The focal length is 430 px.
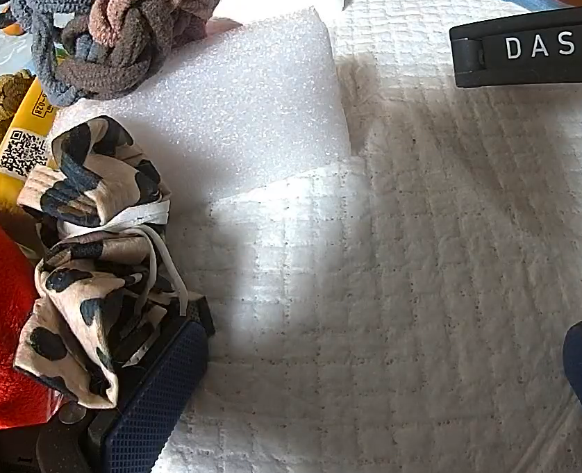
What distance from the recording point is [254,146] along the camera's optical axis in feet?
0.464

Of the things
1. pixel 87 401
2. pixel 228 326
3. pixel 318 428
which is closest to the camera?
pixel 87 401

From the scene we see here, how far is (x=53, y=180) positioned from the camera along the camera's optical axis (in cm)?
10.4

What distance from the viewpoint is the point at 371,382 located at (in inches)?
4.40

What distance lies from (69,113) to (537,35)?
5.51 inches

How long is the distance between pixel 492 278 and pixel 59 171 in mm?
130

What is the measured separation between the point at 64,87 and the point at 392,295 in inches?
4.48

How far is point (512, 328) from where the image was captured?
11.1cm

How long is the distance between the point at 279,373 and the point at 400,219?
0.206 ft

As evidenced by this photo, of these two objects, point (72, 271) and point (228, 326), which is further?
point (228, 326)

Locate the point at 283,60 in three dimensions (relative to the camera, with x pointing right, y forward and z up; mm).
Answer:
(-4, 123, 53)

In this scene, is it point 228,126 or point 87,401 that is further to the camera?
point 228,126

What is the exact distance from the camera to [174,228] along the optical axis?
0.496 ft

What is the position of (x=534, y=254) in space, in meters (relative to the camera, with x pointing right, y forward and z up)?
(0.077, 0.121, -0.007)

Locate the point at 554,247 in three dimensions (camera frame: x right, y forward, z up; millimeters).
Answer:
(85, 120, -5)

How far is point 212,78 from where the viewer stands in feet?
0.404

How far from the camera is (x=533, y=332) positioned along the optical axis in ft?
0.356

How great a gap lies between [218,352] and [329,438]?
4.1cm

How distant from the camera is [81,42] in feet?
0.324

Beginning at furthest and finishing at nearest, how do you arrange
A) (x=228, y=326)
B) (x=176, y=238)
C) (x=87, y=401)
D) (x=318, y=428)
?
1. (x=176, y=238)
2. (x=228, y=326)
3. (x=318, y=428)
4. (x=87, y=401)

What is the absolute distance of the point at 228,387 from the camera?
4.65 inches
